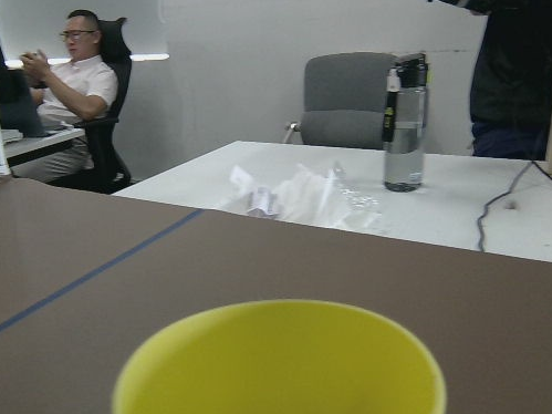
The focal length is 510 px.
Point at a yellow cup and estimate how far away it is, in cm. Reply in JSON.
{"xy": [263, 379], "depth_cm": 15.9}
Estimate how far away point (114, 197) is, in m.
0.703
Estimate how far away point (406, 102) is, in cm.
91.6
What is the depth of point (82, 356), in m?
0.368
